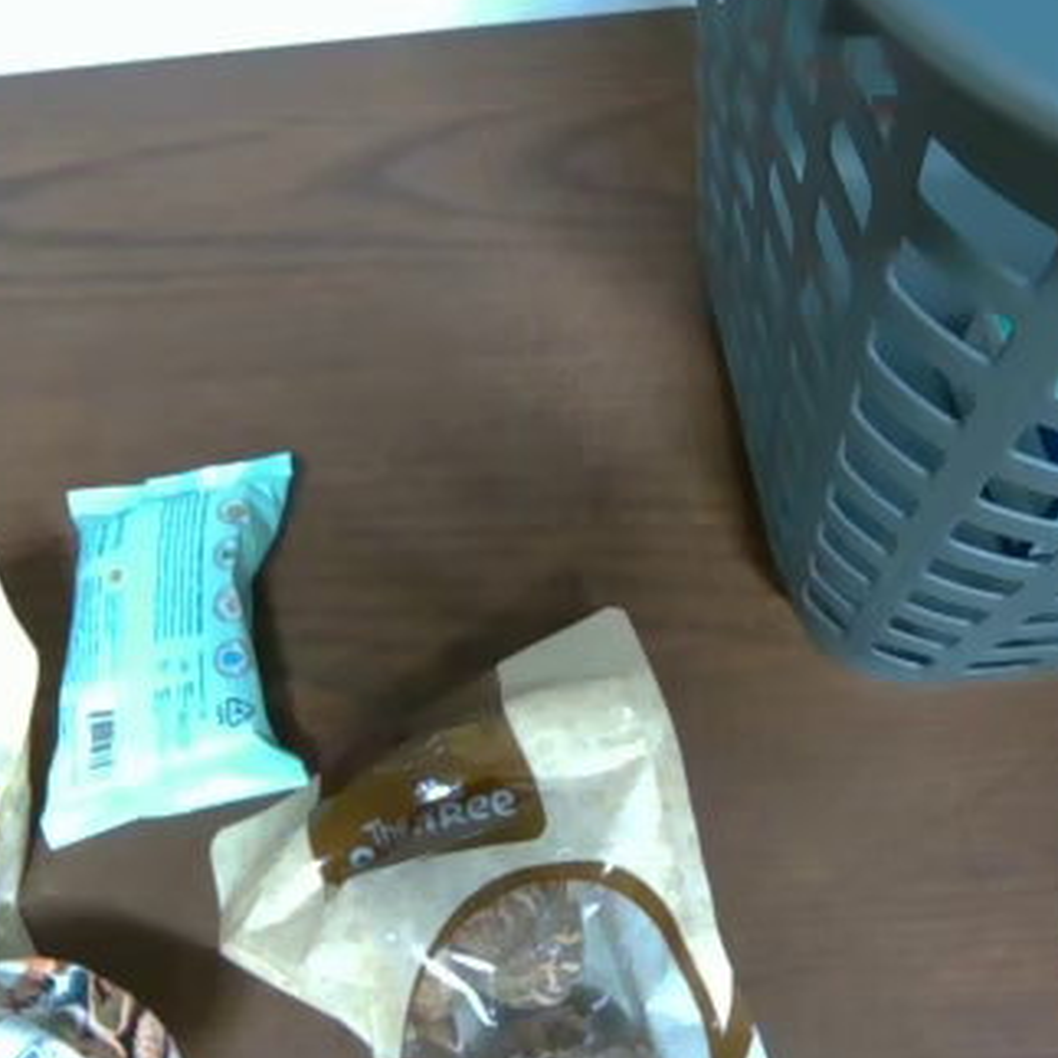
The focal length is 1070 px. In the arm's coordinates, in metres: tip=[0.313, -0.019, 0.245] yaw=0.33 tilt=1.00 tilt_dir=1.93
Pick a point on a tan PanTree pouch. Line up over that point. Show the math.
Tan PanTree pouch: pixel (466, 892)
Spot straight below the gripper: (521, 1037)
Error right in the picture ≈ -0.014 m
Error up in the picture ≈ 0.036 m
Picture right, in the arm's axes = (cos(yaw), sin(yaw)) = (cos(0.33), sin(0.33)) = (0.946, 0.324)
Picture up, in the arm's axes = (-sin(yaw), cos(yaw)) = (-0.324, 0.946)
Move = error right · picture right + error up · picture up = -0.014 · (0.946, 0.324) + 0.036 · (-0.324, 0.946) = (-0.025, 0.030) m
New position = tip + move = (0.313, -0.019) + (-0.025, 0.030) = (0.288, 0.011) m
Distance to move = √((-0.025)² + 0.030²) = 0.039 m
Lined up to begin with (within 0.02 m)? 0.039 ≥ 0.02, so no
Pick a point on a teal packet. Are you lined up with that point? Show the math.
Teal packet: pixel (168, 748)
Spot straight below the gripper: (521, 1037)
Error right in the picture ≈ -0.110 m
Error up in the picture ≈ 0.082 m
Picture right, in the arm's axes = (cos(yaw), sin(yaw)) = (cos(0.33), sin(0.33)) = (0.946, 0.324)
Picture up, in the arm's axes = (-sin(yaw), cos(yaw)) = (-0.324, 0.946)
Move = error right · picture right + error up · picture up = -0.110 · (0.946, 0.324) + 0.082 · (-0.324, 0.946) = (-0.131, 0.042) m
New position = tip + move = (0.313, -0.019) + (-0.131, 0.042) = (0.182, 0.023) m
Distance to move = √((-0.131)² + 0.042²) = 0.138 m
Lined up (within 0.02 m)? 0.138 ≥ 0.02, so no
